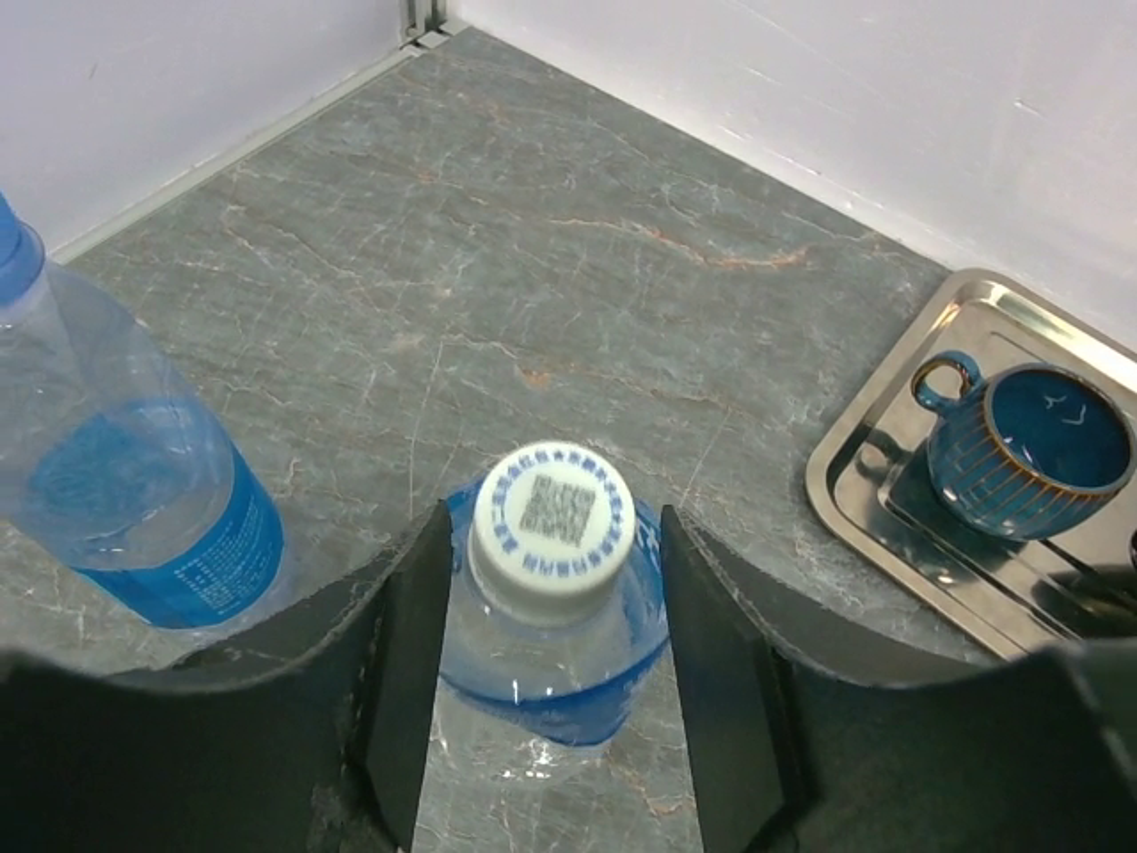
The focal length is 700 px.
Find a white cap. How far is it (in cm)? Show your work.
Pixel: (551, 514)
Endpoints: (511, 615), (587, 451)
Apparent span = sqrt((587 - 511)^2 + (615 - 451)^2) = 181 px
Physical span: about 3.4 cm
Depth = focal length * physical span / apparent span = 700 * 3.4 / 181 = 13.1 cm
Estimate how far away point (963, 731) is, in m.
0.044
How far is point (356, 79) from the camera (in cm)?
55.7
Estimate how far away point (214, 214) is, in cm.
43.4
